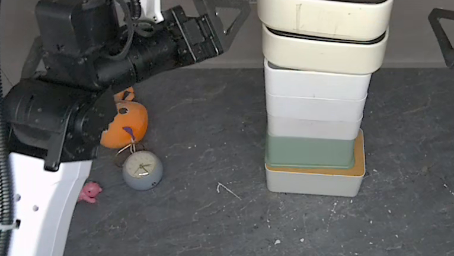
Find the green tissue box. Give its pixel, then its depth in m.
(281, 151), 0.885 m
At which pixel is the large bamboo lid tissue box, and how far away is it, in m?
(324, 182), 0.961 m
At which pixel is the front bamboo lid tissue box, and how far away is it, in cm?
(282, 108), 78.1 cm
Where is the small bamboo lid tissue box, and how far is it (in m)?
(294, 127), 0.827 m
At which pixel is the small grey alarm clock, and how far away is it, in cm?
(142, 169), 96.9 cm
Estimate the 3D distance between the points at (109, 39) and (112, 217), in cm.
65.4
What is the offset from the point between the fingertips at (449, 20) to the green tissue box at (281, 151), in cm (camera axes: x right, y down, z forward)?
-21.6, 20.3, 33.1
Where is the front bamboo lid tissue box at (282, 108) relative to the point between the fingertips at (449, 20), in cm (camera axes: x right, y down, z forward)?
-21.4, 11.6, 22.6
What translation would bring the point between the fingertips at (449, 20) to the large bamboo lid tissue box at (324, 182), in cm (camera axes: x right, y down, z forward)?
-12.0, 28.0, 40.7
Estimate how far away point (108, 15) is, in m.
0.401
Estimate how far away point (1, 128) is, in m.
0.366
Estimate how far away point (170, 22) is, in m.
0.471
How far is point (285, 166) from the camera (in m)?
0.912
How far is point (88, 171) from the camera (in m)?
0.408
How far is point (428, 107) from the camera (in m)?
1.147
